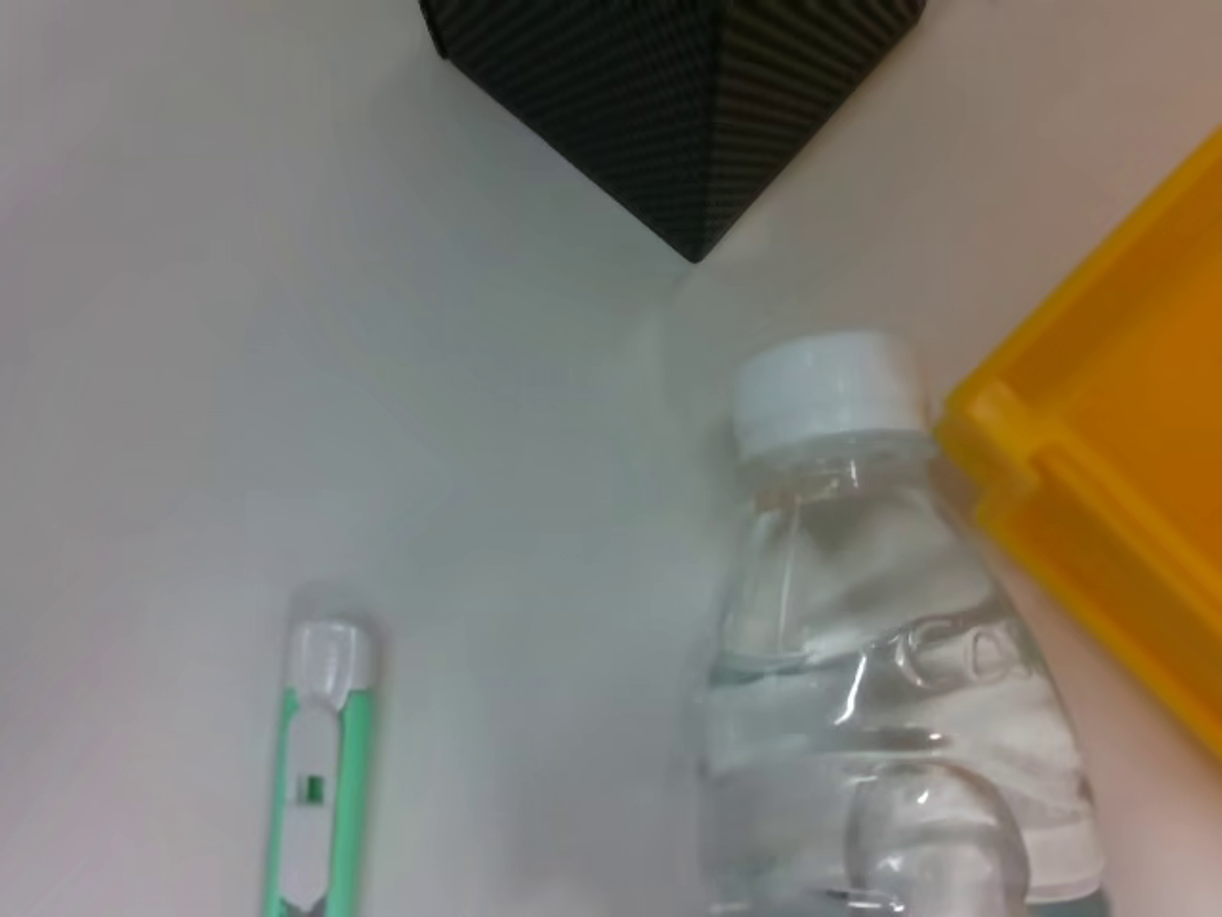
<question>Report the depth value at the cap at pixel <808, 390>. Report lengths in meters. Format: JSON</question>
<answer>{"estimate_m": 0.182}</answer>
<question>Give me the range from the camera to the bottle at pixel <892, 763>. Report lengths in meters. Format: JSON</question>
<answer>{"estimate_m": 0.174}</answer>
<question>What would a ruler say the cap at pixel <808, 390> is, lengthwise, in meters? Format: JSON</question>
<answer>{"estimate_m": 0.030}</answer>
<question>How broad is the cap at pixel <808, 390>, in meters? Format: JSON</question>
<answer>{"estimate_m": 0.015}</answer>
